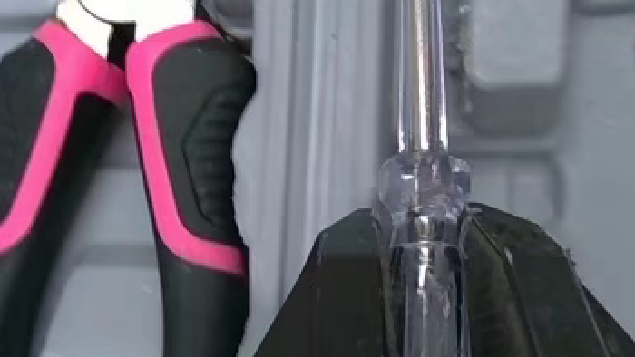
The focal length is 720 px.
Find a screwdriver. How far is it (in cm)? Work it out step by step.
Position in the image: (423, 185)
Edge pixels: (381, 203), (467, 201)
Size in the image = √((467 - 381)² + (203 - 201)²) = 86 px
Real size ≈ 1.2 cm
Depth = focal length · real size / size in the image = 720 · 1.2 / 86 = 10.0 cm
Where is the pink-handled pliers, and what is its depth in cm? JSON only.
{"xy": [129, 31], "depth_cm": 13.0}
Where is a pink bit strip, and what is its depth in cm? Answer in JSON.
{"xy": [80, 71], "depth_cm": 12.4}
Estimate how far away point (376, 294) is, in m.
0.077
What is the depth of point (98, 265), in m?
0.129
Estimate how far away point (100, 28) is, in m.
0.129
